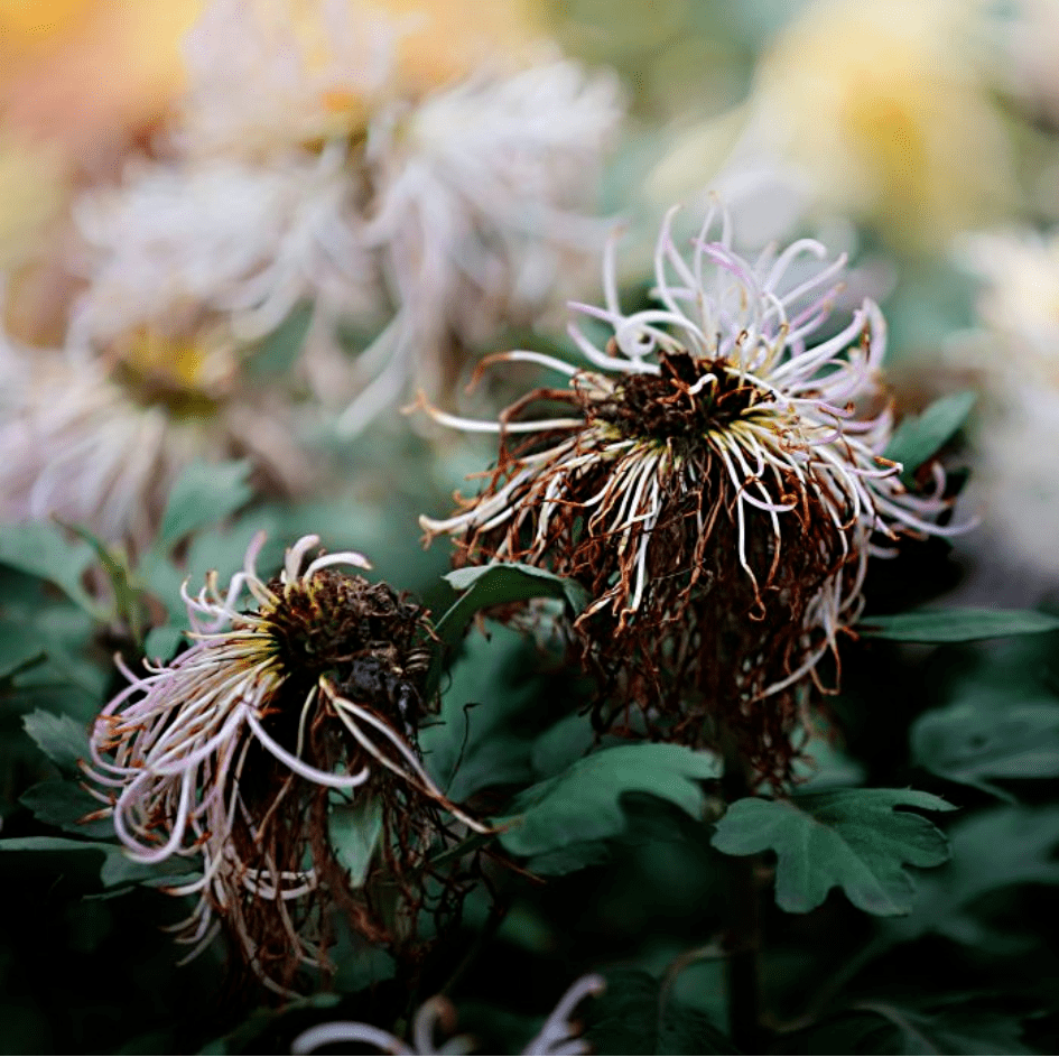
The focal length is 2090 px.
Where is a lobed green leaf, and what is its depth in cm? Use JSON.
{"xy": [838, 845], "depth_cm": 26.8}
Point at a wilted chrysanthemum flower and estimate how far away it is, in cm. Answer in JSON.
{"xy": [708, 487], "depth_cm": 28.2}
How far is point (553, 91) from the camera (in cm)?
45.3
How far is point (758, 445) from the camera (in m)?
0.28
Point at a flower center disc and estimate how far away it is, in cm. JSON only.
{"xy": [679, 399], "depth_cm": 28.5}
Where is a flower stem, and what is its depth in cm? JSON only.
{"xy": [741, 924], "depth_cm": 31.2}
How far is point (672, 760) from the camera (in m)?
0.26
